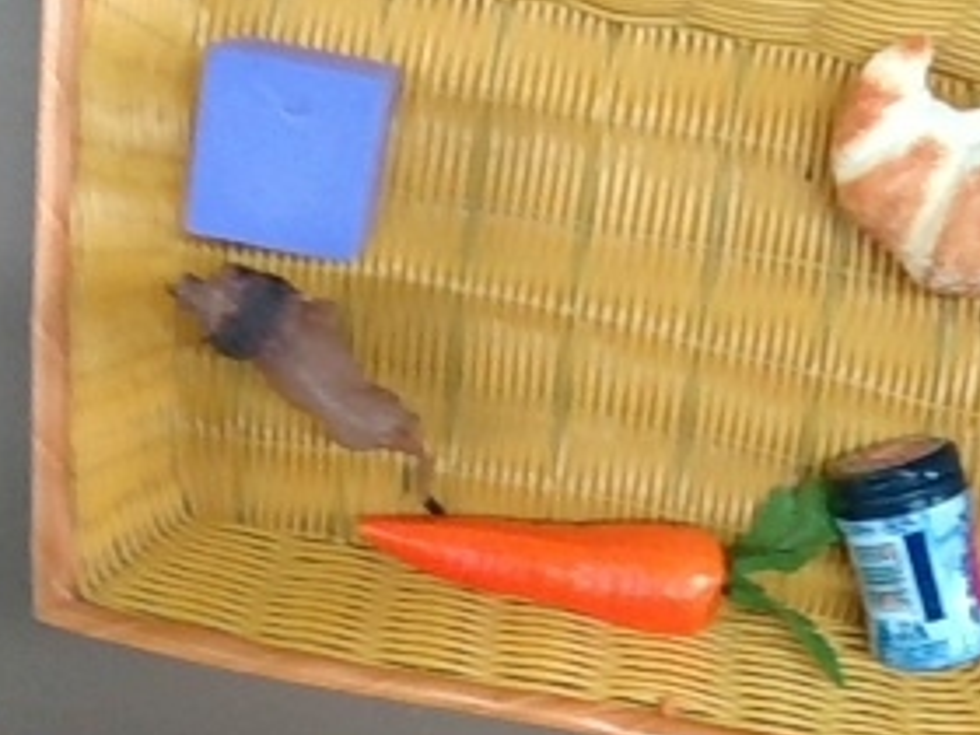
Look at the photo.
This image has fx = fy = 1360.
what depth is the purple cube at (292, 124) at 17.6 in
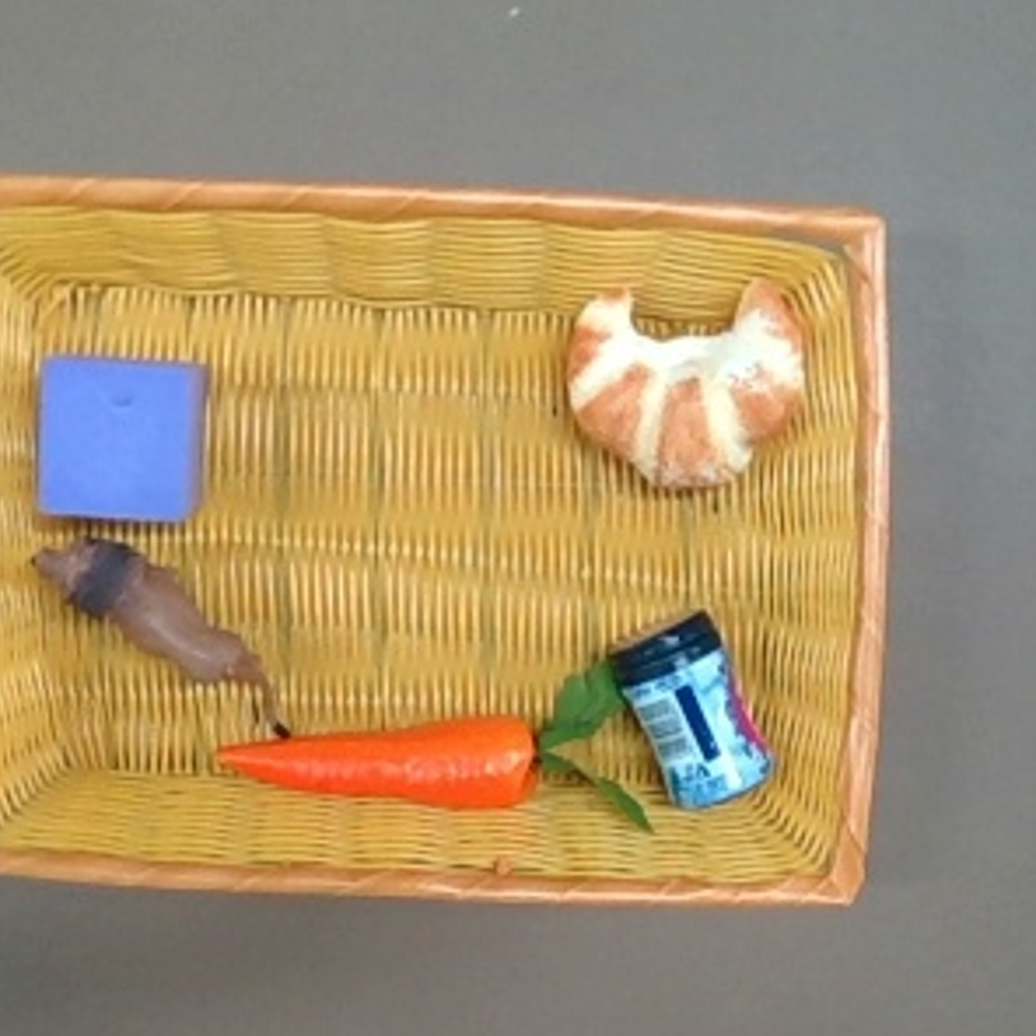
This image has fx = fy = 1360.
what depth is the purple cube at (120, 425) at 21.4 in
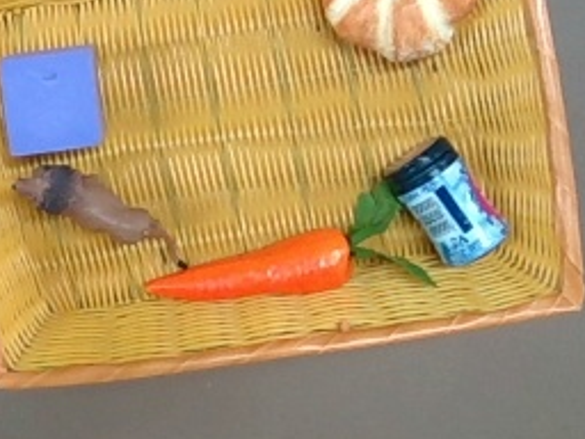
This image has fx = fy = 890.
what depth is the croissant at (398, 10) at 22.0 in
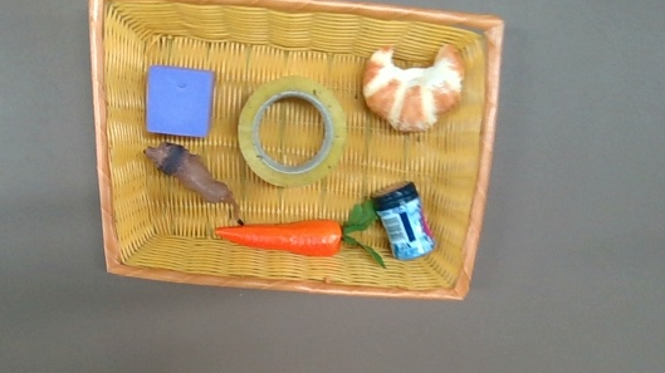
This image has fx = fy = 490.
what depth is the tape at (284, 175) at 20.2 in
